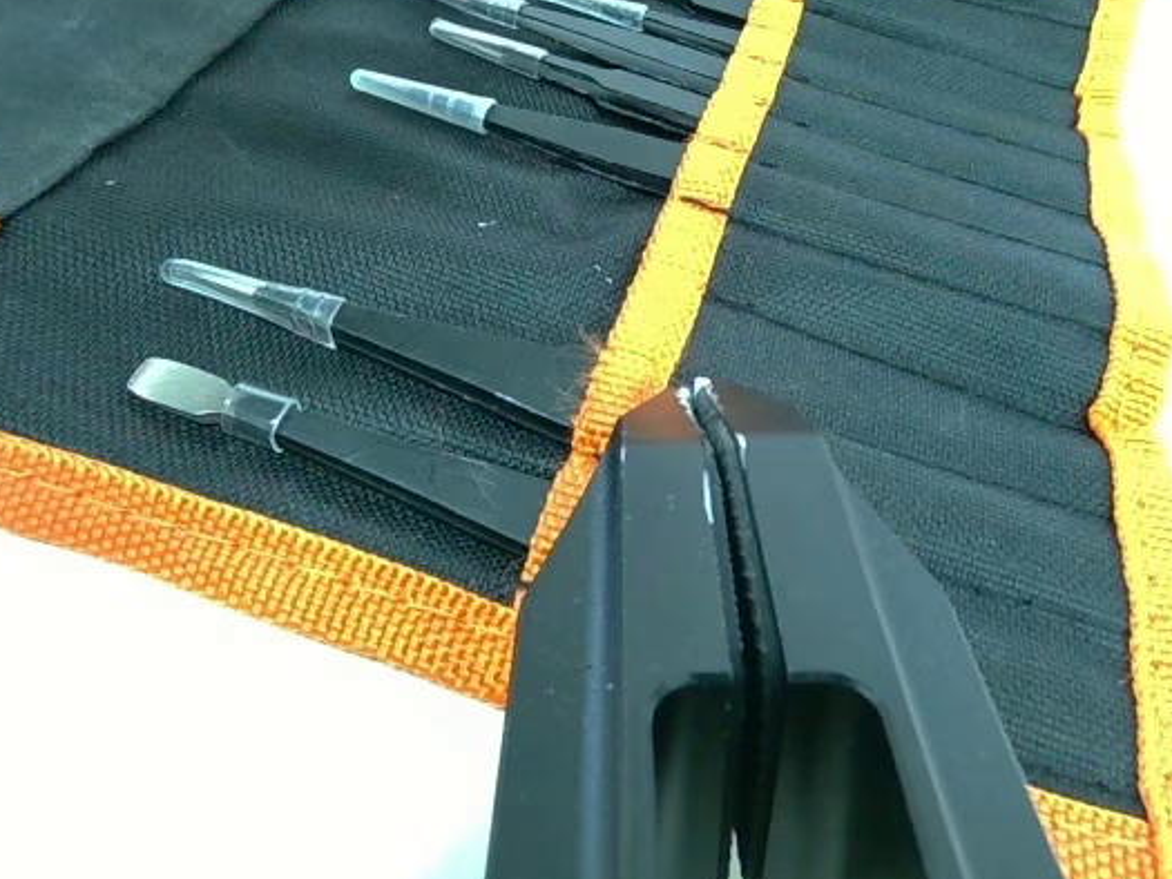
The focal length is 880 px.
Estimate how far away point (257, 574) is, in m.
0.101
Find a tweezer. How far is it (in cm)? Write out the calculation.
Position in the image: (492, 503)
Edge pixels: (147, 359), (537, 520)
Span in the image = √((537 − 147)² + (520 − 359)²) = 422 px
Actual span ≈ 5.6 cm
Depth = focal length × actual span ÷ span in the image = 880 × 5.6 ÷ 422 = 11.7 cm
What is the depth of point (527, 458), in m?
0.112
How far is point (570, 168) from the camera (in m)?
0.147
